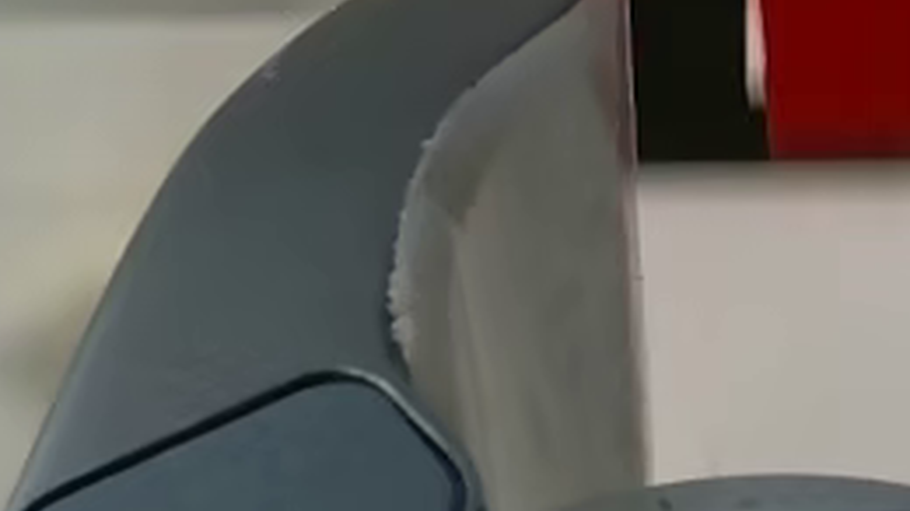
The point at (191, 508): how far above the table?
Its height is 13.9 centimeters.
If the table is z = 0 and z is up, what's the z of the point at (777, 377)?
Its height is 0.0 centimeters.
